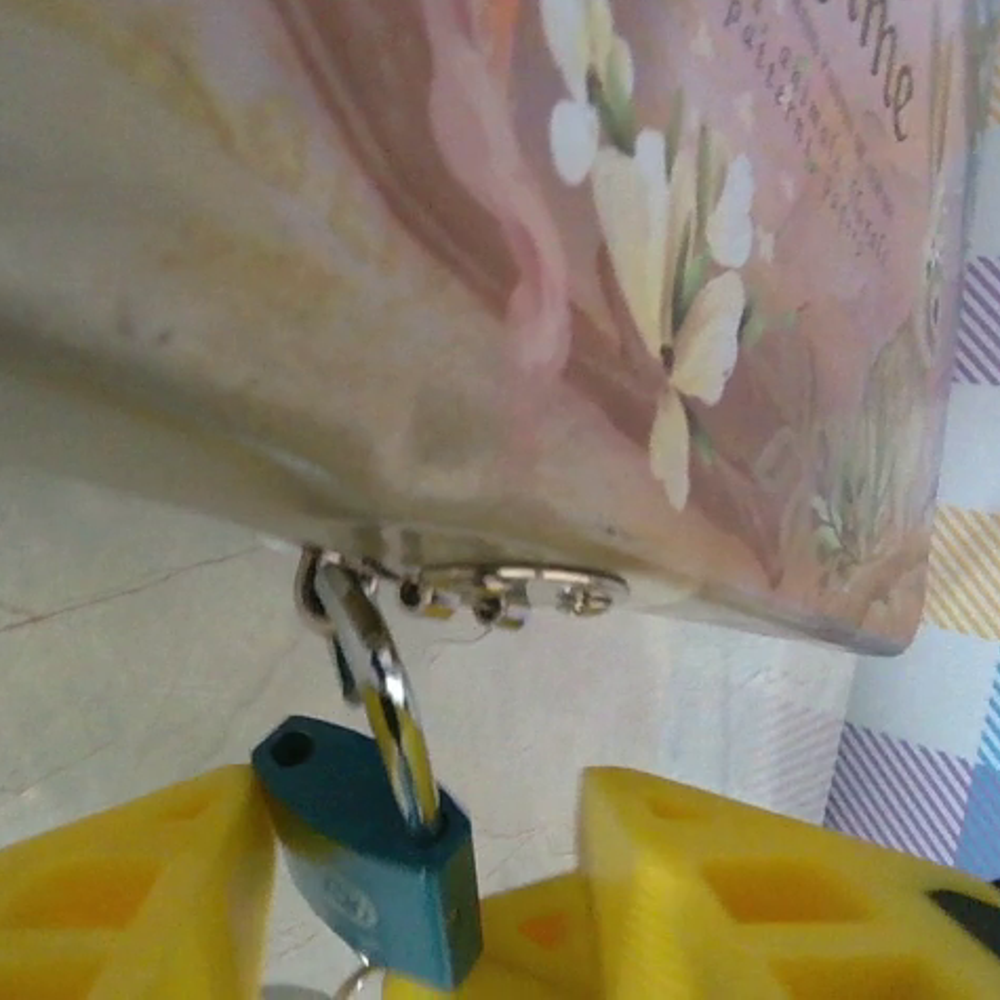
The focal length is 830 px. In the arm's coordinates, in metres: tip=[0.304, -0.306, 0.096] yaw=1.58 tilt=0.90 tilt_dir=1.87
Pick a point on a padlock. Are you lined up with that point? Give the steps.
Padlock: at (373, 876)
Where the gripper would land if it went straight down: (88, 647)
Error right in the image ~ -0.010 m (as if seen from straight overhead; perspective puts the point's pixel right of the landing spot)
Error up in the image ~ -0.001 m
Image right, in the arm's axes = (cos(yaw), sin(yaw)) = (cos(1.58), sin(1.58)) = (-0.009, 1.000)
Image up, in the arm's axes = (-sin(yaw), cos(yaw)) = (-1.000, -0.009)
Move = error right * image right + error up * image up = -0.010 * (-0.009, 1.000) + (-0.001) * (-1.000, -0.009) = (0.001, -0.010) m
New position = tip + move = (0.304, -0.306) + (0.001, -0.010) = (0.305, -0.316) m
Distance to move = sqrt(0.001**2 + (-0.010)**2) = 0.010 m
Lined up (within 0.02 m)? 0.010 < 0.02, so yes
